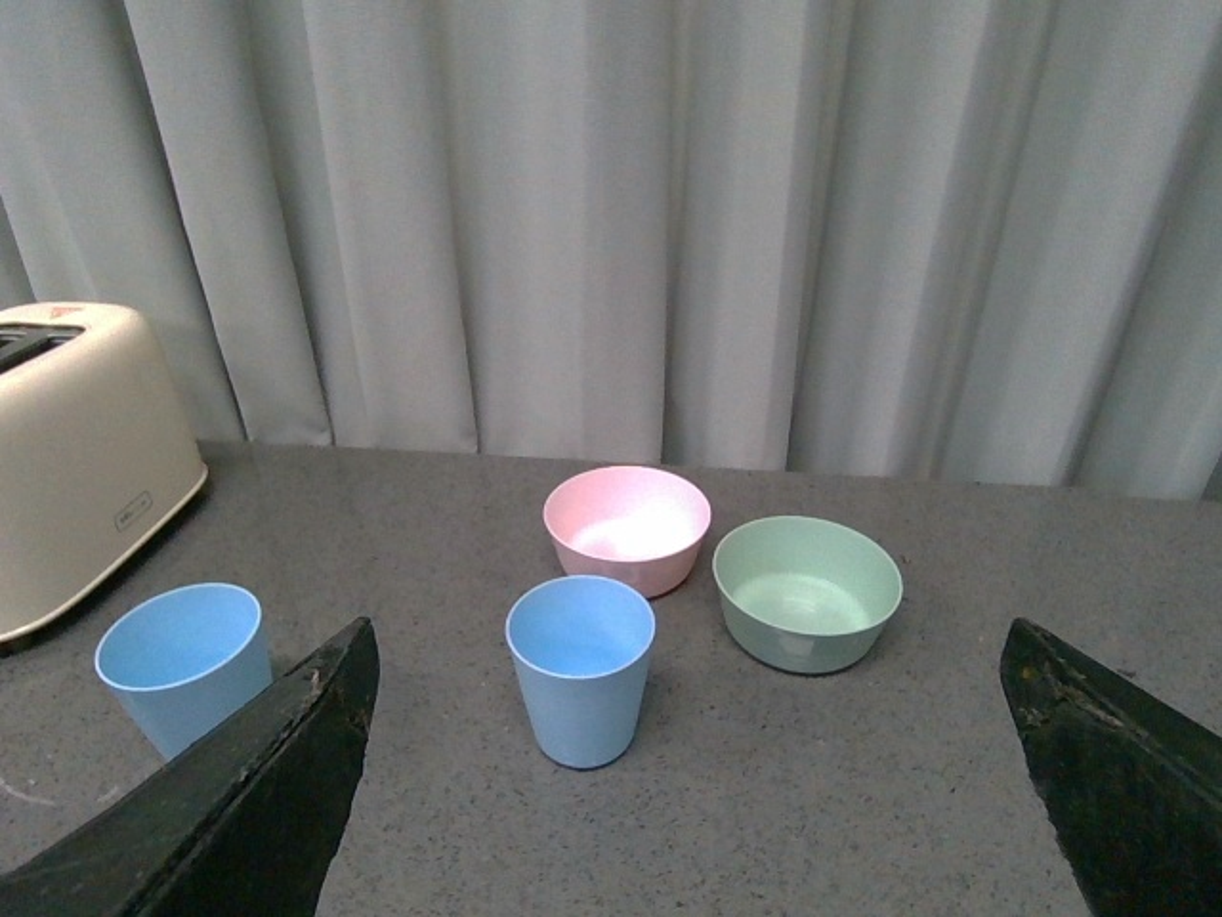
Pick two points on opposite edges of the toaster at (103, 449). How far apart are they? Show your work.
Physical size ~ 20.1 cm
Edge pixels: (103, 304), (103, 577)
Apparent size = 577 - 304 = 273 px
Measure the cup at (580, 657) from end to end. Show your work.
Physical size ~ 10.2 cm
Edge pixels: (580, 575), (580, 768)
Apparent size = 768 - 575 = 193 px
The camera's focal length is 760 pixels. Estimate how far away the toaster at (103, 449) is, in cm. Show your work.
Depth = focal length * physical size / apparent size = 760 * 20.1 / 273 = 56.0 cm
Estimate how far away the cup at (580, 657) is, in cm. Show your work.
Depth = focal length * physical size / apparent size = 760 * 10.2 / 193 = 40.2 cm
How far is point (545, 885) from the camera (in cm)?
35.7
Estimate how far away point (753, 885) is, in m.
0.36
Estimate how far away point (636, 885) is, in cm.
35.7
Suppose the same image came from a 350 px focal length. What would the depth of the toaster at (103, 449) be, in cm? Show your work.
Depth = focal length * physical size / apparent size = 350 * 20.1 / 273 = 25.8 cm
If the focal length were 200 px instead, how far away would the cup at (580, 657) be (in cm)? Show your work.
Depth = focal length * physical size / apparent size = 200 * 10.2 / 193 = 10.6 cm
